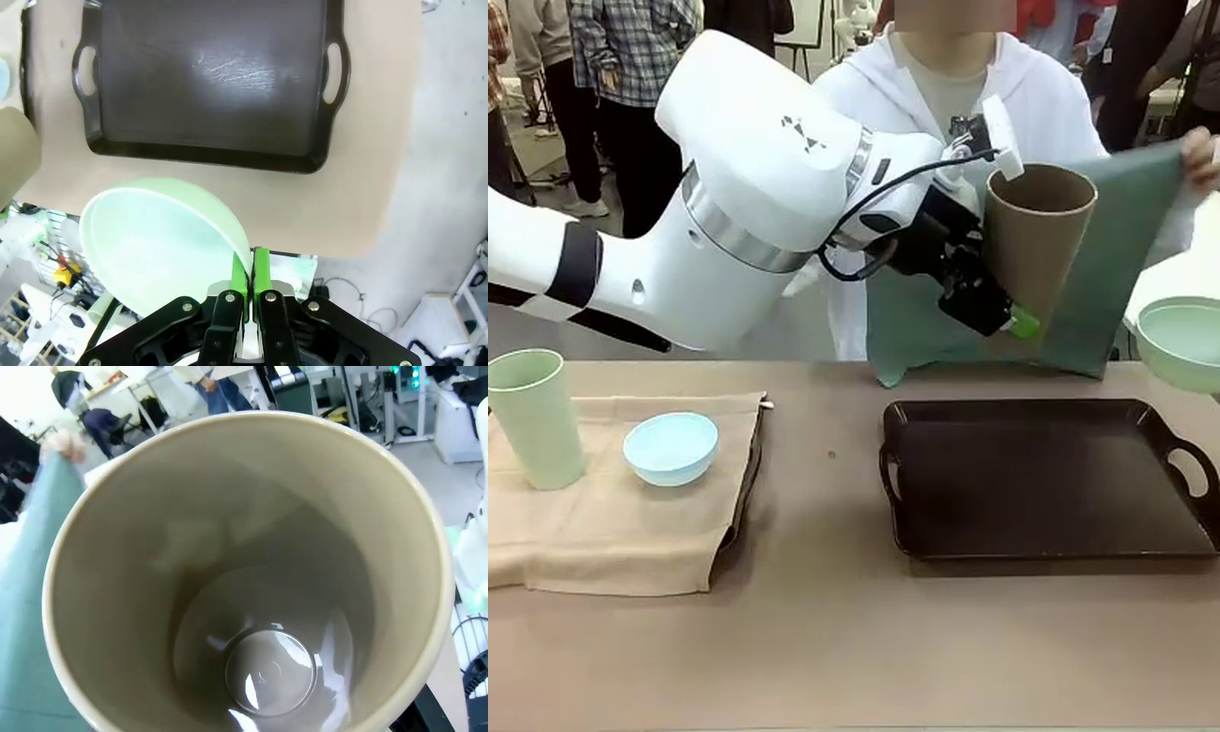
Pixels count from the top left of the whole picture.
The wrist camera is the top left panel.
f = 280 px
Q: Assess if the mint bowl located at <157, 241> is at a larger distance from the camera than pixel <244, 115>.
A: Nope.
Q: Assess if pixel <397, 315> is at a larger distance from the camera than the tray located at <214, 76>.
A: Yep.
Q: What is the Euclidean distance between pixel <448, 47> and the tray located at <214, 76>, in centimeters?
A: 132.3 centimeters.
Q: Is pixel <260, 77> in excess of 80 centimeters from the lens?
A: Nope.
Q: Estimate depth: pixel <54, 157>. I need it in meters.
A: 0.474 meters.
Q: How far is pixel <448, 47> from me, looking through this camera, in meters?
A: 0.970 meters.
